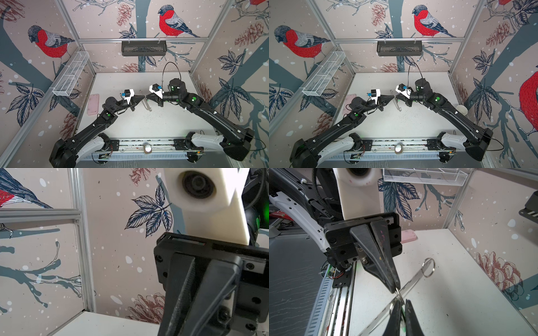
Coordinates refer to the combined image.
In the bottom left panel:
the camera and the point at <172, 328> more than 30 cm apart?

No.

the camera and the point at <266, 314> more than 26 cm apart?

No.

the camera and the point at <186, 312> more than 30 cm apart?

No.

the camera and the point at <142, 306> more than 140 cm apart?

No.

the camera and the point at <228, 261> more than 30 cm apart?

No.

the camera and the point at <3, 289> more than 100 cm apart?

No.

